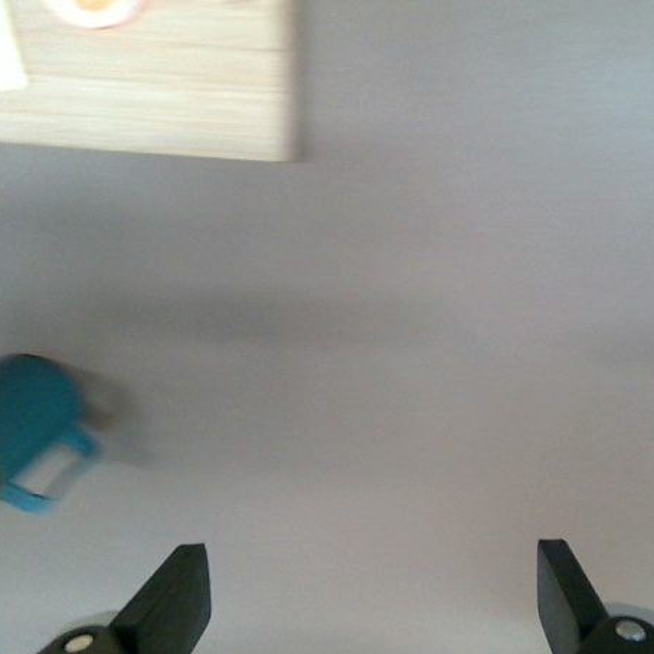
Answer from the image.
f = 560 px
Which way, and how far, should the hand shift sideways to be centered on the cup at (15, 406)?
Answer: left by 25.1 cm
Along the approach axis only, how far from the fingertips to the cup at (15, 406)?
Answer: 20.8 cm
